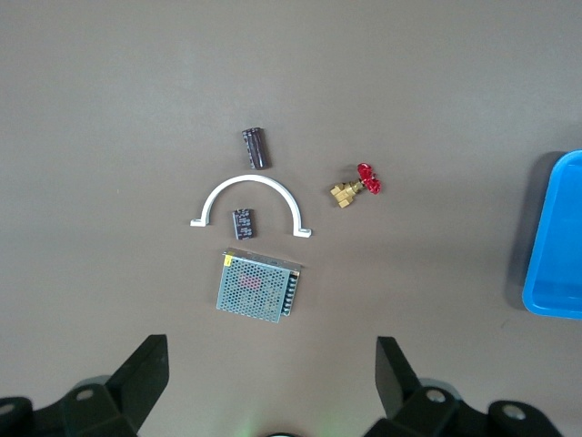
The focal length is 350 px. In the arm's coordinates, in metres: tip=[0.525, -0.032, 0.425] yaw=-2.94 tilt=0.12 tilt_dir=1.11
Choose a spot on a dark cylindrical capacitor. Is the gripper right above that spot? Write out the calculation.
Dark cylindrical capacitor: at (253, 136)
Going straight down, the gripper lands at: (306, 213)
Offset right in the picture ≈ -0.079 m
Offset up in the picture ≈ 0.125 m
Picture right, in the arm's axes = (cos(yaw), sin(yaw)) = (cos(-2.94), sin(-2.94)) = (-0.980, -0.200)
Picture up, in the arm's axes = (-sin(yaw), cos(yaw)) = (0.200, -0.980)
Move = offset right × picture right + offset up × picture up = -0.079 × (-0.980, -0.200) + 0.125 × (0.200, -0.980) = (0.102, -0.107) m
New position = tip + move = (0.525, -0.032) + (0.102, -0.107) = (0.627, -0.139) m
Length of the move = √(0.102² + (-0.107)²) = 0.148 m
Lined up (within 0.02 m)? 0.148 ≥ 0.02, so no
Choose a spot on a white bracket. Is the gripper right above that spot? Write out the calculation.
White bracket: at (201, 222)
Going straight down, the gripper lands at: (306, 213)
Offset right in the picture ≈ -0.171 m
Offset up in the picture ≈ -0.011 m
Picture right, in the arm's axes = (cos(yaw), sin(yaw)) = (cos(-2.94), sin(-2.94)) = (-0.980, -0.200)
Picture up, in the arm's axes = (-sin(yaw), cos(yaw)) = (0.200, -0.980)
Move = offset right × picture right + offset up × picture up = -0.171 × (-0.980, -0.200) + (-0.011) × (0.200, -0.980) = (0.165, 0.045) m
New position = tip + move = (0.525, -0.032) + (0.165, 0.045) = (0.690, 0.013) m
Length of the move = √(0.165² + 0.045²) = 0.171 m
Lined up (within 0.02 m)? 0.171 ≥ 0.02, so no
